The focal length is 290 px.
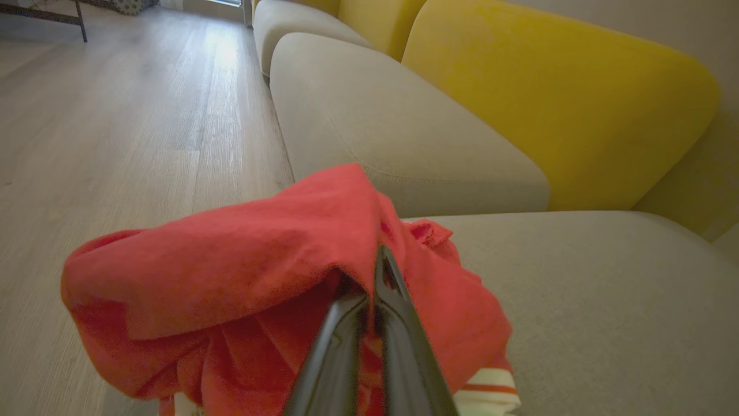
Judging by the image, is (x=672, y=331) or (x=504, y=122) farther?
(x=504, y=122)

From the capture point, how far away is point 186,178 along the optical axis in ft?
2.797

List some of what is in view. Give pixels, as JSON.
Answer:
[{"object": "red clothing", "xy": [231, 259]}]

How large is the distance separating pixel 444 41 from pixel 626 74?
691 millimetres

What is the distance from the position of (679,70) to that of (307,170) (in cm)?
78.9

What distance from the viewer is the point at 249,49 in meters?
2.097

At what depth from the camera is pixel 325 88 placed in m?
0.727

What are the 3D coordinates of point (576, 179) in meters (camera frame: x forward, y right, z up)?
(0.659, 0.486, 0.064)

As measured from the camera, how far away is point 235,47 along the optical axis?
2063 millimetres

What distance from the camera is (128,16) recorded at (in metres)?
2.051

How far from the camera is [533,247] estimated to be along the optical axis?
383mm

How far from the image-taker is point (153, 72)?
54.56 inches

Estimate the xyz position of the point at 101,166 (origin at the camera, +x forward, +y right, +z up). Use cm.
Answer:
(80.2, -76.4, 11.6)

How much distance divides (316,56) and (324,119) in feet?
1.504

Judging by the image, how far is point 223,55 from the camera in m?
1.845

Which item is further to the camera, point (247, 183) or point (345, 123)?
point (247, 183)

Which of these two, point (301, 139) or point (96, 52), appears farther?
point (96, 52)

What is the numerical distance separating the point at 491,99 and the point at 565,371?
0.838 metres
